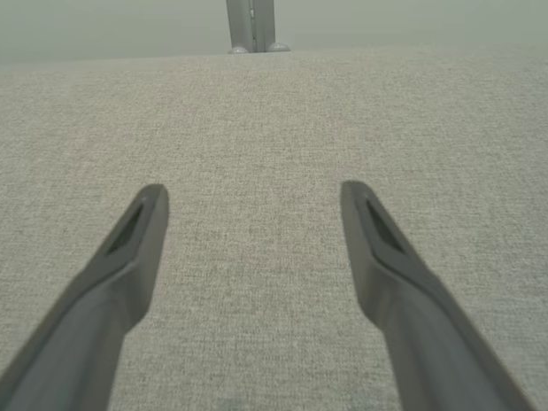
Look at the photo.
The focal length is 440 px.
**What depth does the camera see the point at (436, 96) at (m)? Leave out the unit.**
0.310

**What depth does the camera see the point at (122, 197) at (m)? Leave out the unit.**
0.240

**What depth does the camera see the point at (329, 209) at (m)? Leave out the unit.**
0.231

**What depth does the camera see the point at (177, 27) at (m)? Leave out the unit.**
0.675

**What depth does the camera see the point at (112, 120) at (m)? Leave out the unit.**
0.303

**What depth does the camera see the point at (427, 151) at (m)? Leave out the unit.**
0.263

